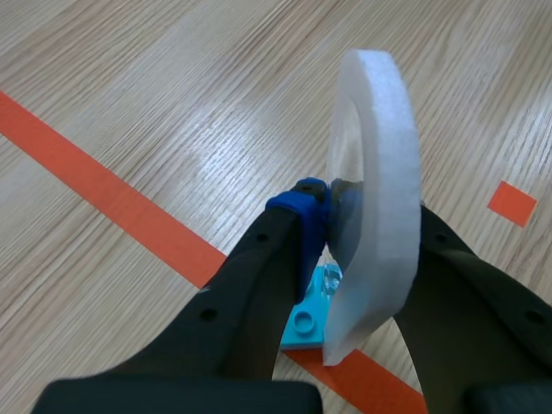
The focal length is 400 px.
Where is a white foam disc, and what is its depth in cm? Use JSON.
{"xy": [381, 163], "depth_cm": 7.4}
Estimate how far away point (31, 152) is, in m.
0.235
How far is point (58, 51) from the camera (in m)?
0.272
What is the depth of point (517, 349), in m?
0.063
